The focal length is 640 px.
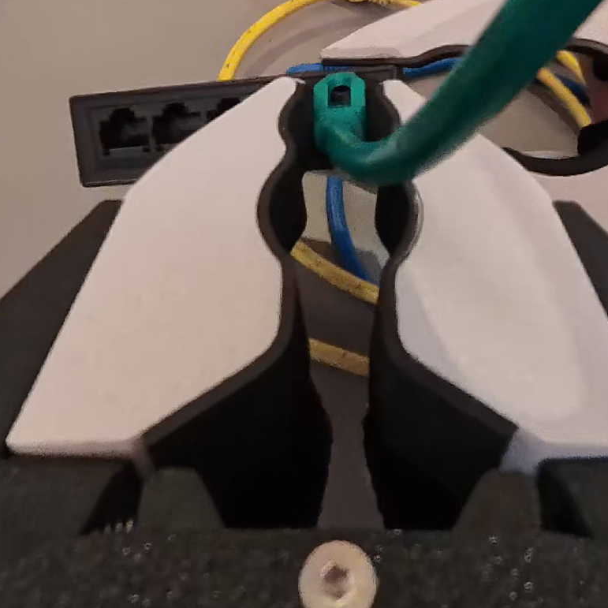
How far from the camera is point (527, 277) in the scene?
3.20 inches

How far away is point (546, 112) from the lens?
27.7 centimetres

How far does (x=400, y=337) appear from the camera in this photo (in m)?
0.08

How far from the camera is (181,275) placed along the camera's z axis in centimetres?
8.4

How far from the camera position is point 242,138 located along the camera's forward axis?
4.13 inches

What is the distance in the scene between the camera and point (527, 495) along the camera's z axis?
2.47 inches

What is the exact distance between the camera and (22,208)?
9.07 inches

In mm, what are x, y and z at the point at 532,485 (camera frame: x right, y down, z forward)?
(22, 16, 64)

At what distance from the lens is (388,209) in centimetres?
10.4

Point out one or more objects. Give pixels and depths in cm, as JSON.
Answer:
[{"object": "green plug", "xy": [335, 119], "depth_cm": 11.2}]
